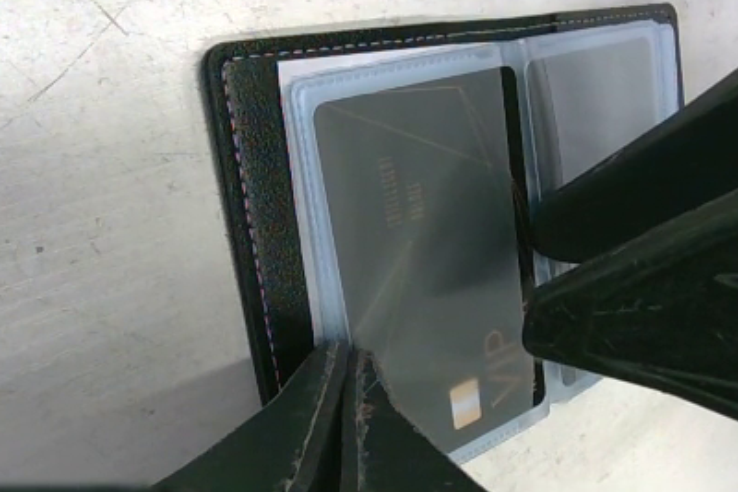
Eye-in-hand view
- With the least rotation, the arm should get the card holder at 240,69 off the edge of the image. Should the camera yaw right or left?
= right
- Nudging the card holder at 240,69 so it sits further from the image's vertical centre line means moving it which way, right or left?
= left
